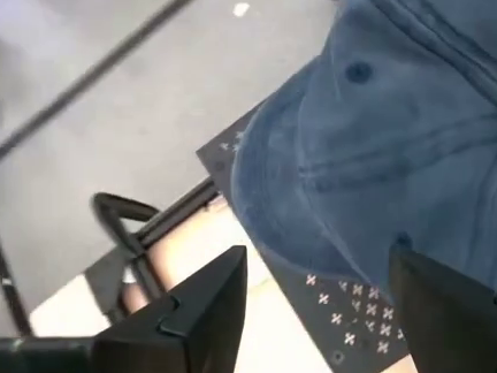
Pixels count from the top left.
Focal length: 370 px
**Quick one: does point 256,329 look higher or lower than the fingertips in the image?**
lower

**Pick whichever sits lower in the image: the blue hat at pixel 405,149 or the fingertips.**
the fingertips

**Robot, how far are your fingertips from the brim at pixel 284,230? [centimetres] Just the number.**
7.8

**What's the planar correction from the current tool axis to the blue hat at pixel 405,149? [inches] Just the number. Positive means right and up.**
(+1.5, +0.8)

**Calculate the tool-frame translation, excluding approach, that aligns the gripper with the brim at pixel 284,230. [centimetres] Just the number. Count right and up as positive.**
(-0.9, -2.7)

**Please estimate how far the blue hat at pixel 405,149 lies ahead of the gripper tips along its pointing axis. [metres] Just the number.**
0.049

